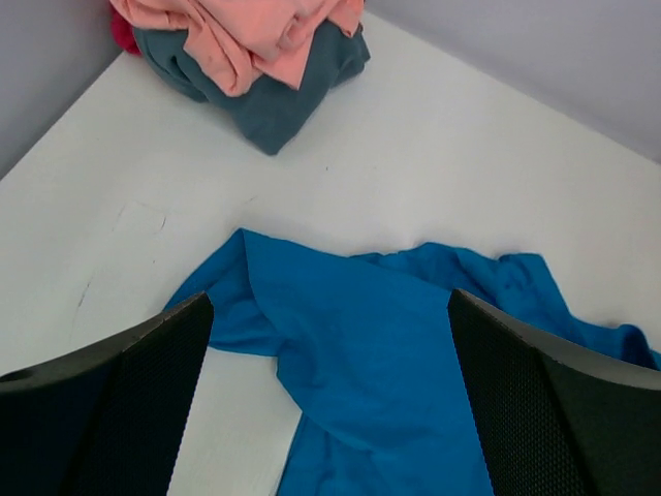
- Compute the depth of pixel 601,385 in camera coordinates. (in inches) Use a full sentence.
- Pixel 601,385 appears at a camera distance of 3 in.
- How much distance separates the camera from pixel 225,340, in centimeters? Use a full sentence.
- The camera is separated from pixel 225,340 by 36 cm.
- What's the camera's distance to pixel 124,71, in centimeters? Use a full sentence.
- Pixel 124,71 sits 44 cm from the camera.
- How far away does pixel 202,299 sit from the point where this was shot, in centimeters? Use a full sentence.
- Along the camera's viewing axis, pixel 202,299 is 14 cm out.
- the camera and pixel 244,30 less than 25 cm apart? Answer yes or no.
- No
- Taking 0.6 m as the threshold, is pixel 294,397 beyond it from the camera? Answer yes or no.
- No
